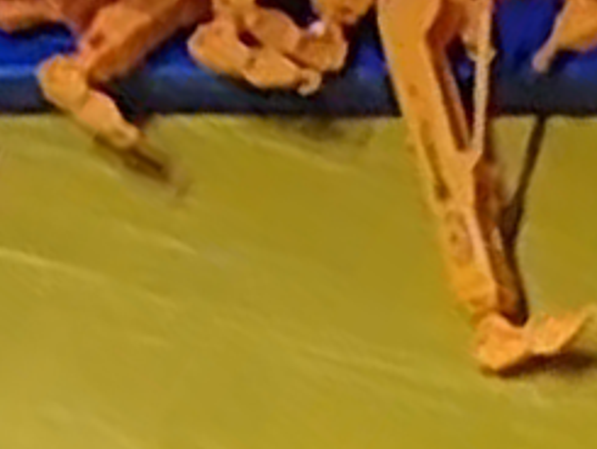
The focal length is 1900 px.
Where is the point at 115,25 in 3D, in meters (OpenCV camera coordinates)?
(-0.044, -0.047, 0.454)

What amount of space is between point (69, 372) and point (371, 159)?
3.58 inches

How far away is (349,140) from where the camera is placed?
468 mm

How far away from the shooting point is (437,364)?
429 millimetres

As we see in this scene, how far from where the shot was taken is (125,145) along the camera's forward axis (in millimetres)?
446

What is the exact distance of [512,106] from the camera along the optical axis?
0.469m

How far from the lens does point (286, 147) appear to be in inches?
18.42

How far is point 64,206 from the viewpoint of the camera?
0.462m

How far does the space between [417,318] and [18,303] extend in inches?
3.67

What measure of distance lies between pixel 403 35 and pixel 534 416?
97mm

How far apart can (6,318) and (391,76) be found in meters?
0.108

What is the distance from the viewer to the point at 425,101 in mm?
444

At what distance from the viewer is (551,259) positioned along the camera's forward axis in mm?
444

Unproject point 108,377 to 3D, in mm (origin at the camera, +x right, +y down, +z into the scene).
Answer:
(-43, 34, 431)

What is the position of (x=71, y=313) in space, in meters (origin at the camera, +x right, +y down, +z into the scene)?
(-0.053, 0.021, 0.443)

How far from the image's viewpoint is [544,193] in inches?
17.91
